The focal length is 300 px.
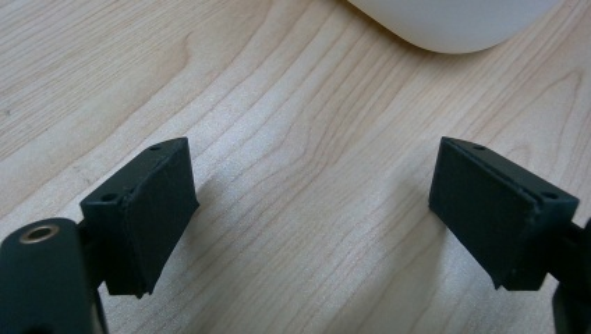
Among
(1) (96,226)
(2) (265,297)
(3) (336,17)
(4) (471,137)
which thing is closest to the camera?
(1) (96,226)

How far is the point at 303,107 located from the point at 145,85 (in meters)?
0.064

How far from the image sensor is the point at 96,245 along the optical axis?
63 millimetres

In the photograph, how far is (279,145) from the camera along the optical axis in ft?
0.365

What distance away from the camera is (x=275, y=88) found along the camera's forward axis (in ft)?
0.398

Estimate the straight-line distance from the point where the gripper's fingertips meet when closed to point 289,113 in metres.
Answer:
0.020

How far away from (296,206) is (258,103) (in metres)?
0.044

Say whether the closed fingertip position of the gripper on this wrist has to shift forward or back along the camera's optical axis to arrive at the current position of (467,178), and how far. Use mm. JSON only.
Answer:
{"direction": "back", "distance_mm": 31}

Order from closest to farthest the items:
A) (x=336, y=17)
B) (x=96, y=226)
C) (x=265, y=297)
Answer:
(x=96, y=226)
(x=265, y=297)
(x=336, y=17)

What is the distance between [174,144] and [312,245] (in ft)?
0.173

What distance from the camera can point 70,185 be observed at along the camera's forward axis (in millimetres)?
103

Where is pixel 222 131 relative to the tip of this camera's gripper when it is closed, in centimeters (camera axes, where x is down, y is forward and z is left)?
(-0.9, 0.5, 3.2)

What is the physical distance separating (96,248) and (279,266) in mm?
50

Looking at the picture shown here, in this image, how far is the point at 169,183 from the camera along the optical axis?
79 millimetres

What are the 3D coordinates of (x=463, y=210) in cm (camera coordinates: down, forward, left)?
(1.1, 7.9, -4.4)

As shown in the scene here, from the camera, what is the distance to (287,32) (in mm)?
133

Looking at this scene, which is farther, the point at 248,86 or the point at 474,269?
the point at 248,86

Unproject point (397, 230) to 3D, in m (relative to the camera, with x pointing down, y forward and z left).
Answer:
(0.021, 0.100, -0.034)

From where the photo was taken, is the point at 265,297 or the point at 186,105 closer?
the point at 265,297

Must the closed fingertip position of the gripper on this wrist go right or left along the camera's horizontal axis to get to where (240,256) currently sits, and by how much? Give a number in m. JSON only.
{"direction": "left", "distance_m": 0.022}

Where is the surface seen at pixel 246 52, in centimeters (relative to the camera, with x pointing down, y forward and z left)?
(-4.9, 12.8, 2.1)

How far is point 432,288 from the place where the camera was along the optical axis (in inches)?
3.64

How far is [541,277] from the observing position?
64mm

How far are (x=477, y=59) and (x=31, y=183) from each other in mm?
180

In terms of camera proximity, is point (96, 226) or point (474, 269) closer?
point (96, 226)

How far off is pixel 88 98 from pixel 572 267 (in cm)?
15.4

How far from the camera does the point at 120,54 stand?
12.7 centimetres
